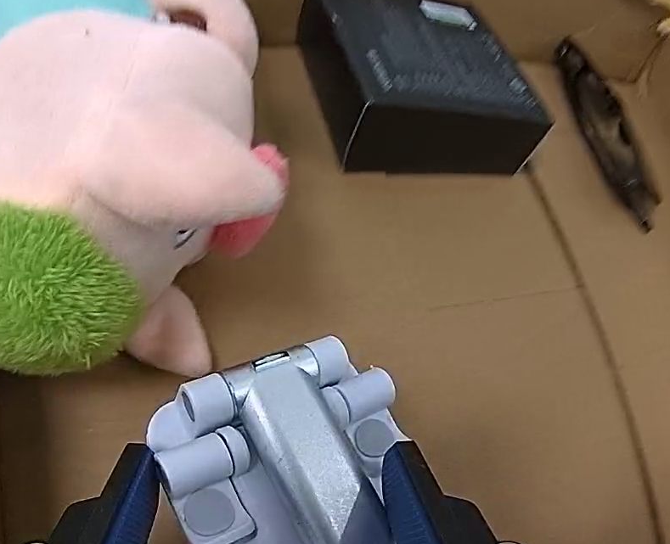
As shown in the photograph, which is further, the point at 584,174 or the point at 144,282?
the point at 584,174

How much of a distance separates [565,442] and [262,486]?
0.142 metres

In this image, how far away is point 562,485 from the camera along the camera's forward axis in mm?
185

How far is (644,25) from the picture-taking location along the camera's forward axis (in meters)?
0.310

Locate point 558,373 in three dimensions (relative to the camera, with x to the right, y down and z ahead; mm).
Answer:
(98, 42, 210)

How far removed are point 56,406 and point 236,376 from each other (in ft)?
0.271

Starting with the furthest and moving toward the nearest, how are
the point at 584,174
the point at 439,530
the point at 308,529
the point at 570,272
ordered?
the point at 584,174, the point at 570,272, the point at 308,529, the point at 439,530

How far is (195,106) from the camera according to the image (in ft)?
0.393

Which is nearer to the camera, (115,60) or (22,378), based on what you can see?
(115,60)

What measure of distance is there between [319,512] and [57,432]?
10.2cm

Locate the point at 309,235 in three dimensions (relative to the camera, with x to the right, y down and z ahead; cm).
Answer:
(-1.0, -1.5, 21.2)

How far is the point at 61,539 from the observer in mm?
74

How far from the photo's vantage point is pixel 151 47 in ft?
0.408

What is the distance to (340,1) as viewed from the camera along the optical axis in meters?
0.231

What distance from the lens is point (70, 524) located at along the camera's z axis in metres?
0.078

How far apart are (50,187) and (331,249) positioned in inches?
4.84

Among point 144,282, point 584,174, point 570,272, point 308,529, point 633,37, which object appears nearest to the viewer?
point 308,529

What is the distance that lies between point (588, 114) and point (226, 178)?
0.882 feet

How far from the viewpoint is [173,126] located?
0.110 m

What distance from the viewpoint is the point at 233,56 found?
0.465ft

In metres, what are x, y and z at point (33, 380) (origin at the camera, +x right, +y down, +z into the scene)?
(-0.105, 0.037, 0.158)

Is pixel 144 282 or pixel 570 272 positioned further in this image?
pixel 570 272

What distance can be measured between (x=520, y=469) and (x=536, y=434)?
1.6cm
